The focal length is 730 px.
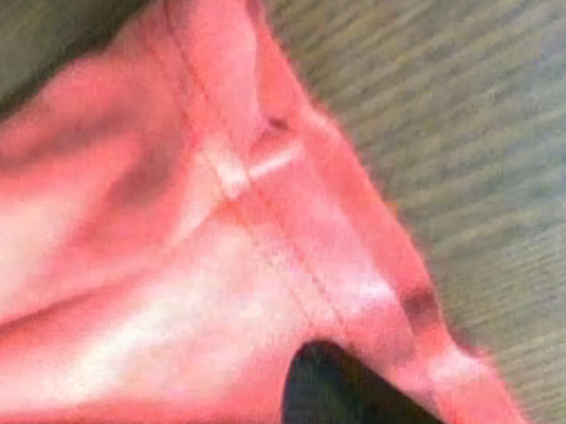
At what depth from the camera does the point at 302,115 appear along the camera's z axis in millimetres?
152

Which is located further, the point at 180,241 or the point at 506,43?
the point at 180,241

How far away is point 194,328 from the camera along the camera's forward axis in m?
0.175

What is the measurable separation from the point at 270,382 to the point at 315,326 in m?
0.020

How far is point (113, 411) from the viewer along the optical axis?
7.46 inches

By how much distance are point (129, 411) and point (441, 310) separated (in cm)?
8.3

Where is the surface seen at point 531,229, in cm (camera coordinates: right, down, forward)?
(4.6, 0.4, 15.4)

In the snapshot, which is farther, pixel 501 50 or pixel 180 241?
pixel 180 241

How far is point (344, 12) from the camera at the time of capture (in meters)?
0.145

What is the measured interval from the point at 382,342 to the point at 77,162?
0.259ft

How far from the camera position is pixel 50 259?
0.174 m

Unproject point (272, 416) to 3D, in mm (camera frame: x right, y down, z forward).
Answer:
(-3, 50, 180)

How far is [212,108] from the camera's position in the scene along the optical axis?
0.505 feet

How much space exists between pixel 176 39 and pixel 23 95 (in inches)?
1.62

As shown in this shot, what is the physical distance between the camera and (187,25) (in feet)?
0.489

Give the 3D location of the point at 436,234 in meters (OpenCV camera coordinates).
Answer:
(0.029, 0.005, 0.158)

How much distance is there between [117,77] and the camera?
157 millimetres

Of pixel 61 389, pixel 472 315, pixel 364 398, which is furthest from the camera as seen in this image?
pixel 61 389

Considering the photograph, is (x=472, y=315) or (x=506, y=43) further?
(x=472, y=315)

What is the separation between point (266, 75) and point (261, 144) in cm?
1.4

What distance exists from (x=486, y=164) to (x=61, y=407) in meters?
0.122

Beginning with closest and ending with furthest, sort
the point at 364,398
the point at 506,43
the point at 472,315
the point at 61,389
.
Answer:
the point at 364,398
the point at 506,43
the point at 472,315
the point at 61,389

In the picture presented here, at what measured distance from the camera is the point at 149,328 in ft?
0.579
